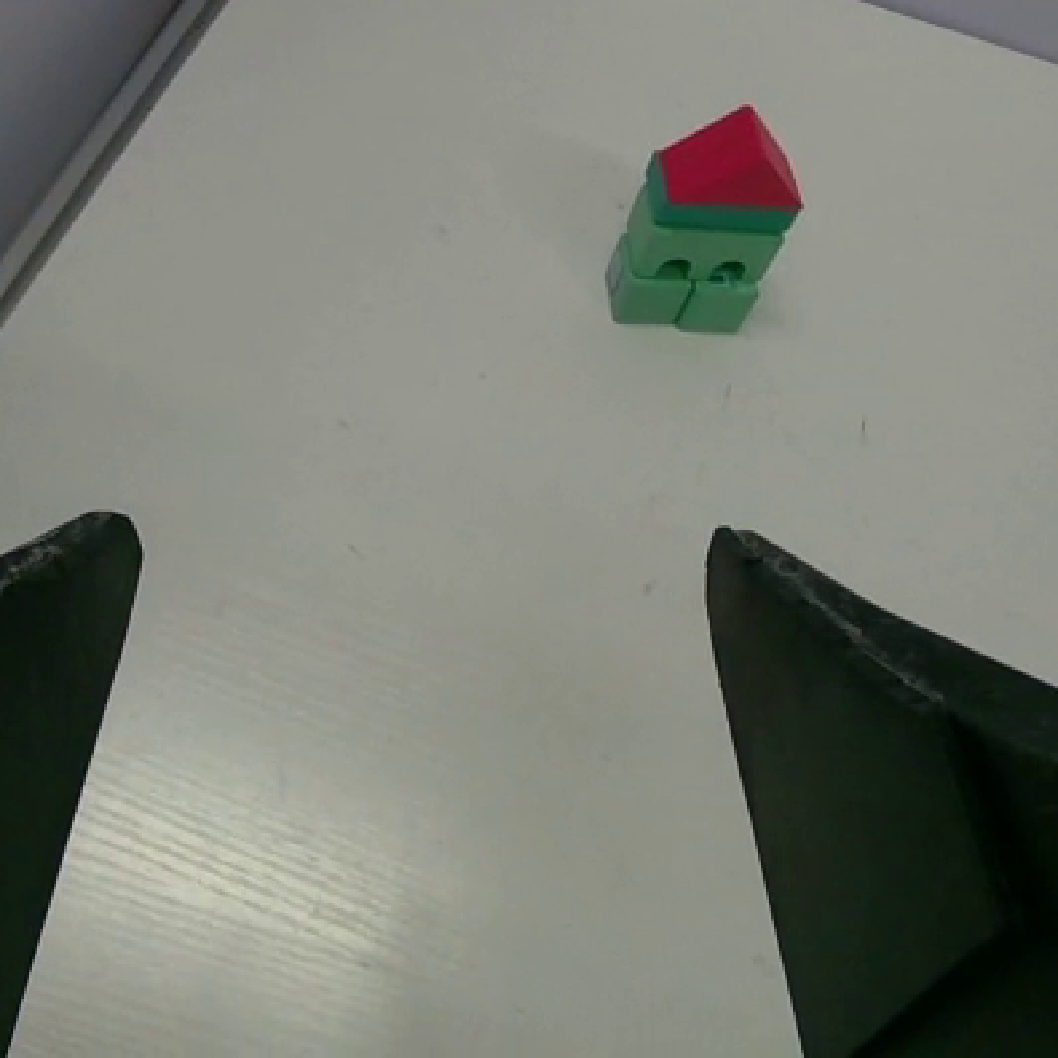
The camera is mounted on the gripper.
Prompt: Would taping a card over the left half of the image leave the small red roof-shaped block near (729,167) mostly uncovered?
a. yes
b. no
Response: a.

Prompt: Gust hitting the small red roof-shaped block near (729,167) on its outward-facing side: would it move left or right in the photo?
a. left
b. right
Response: a.

